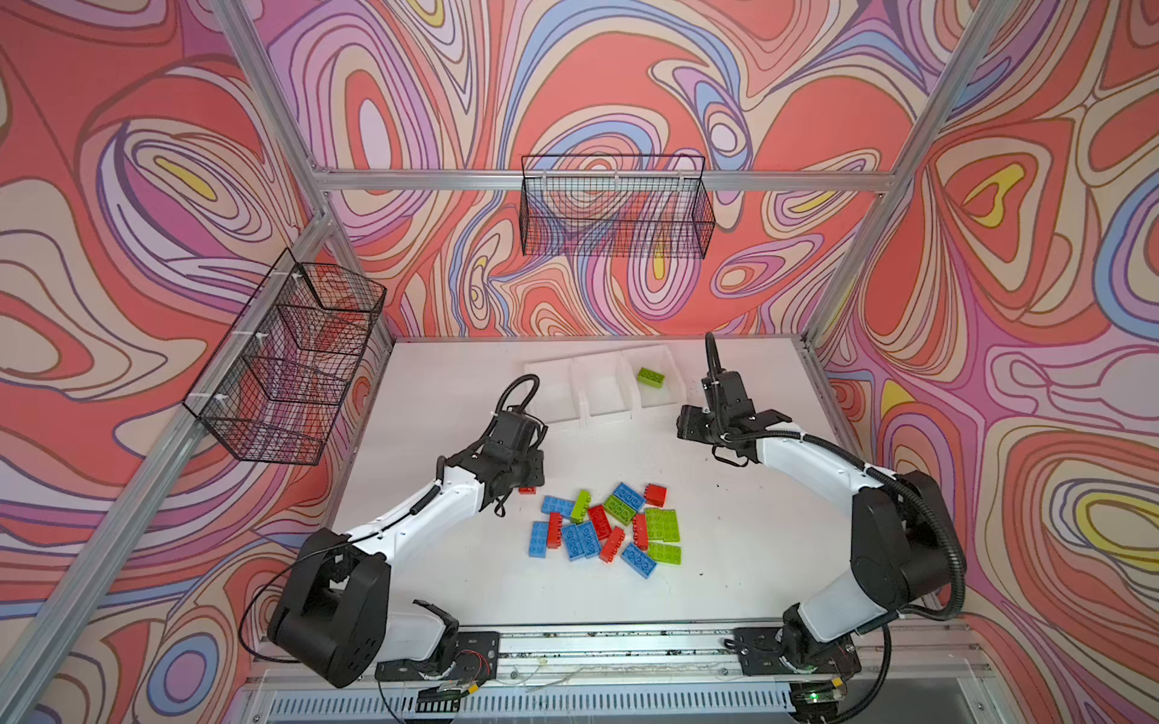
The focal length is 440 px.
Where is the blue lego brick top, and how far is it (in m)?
(632, 498), 0.919 m
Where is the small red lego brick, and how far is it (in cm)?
(654, 494), 92.4 cm
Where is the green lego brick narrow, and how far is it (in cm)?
(584, 496), 91.3 cm
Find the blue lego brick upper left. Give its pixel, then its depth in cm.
(564, 507), 90.5 cm
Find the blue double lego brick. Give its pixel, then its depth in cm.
(580, 540), 85.0 cm
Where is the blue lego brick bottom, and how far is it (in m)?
(632, 555), 0.847 m
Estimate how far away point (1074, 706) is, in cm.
60.7
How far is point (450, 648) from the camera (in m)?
0.67
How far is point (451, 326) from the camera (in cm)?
124.8
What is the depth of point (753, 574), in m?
0.83
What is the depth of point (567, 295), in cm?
118.5
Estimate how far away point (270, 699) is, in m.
0.71
